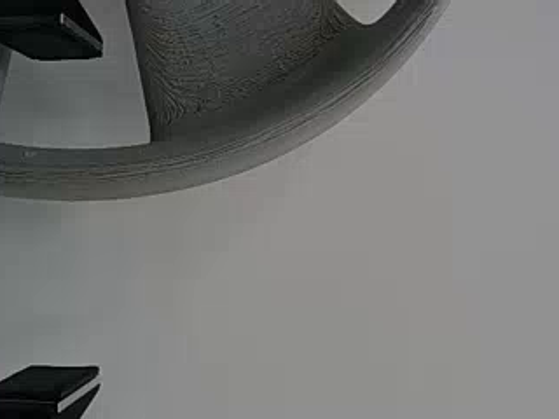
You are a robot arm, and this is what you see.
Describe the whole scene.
A grey, curved object like a wheel with a wide, finely lined spoke extends out of the top of the view. Two black gripper fingers reach in from the left, one near the top and one near the bottom. The rest of the view is a plain, pale grey surface.

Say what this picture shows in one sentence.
Part of a grey, wheel-like ring with a wide spoke is seen against a plain pale grey surface, with black gripper fingers at the left edge.

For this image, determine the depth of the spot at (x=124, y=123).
21.4 cm

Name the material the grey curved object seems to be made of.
Probably plastic, possibly 3D-printed

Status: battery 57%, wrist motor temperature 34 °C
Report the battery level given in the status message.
57%

